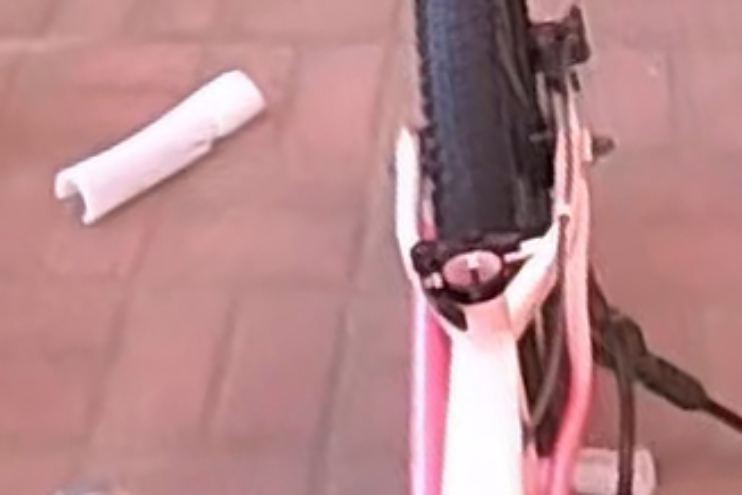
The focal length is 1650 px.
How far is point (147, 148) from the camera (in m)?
1.563
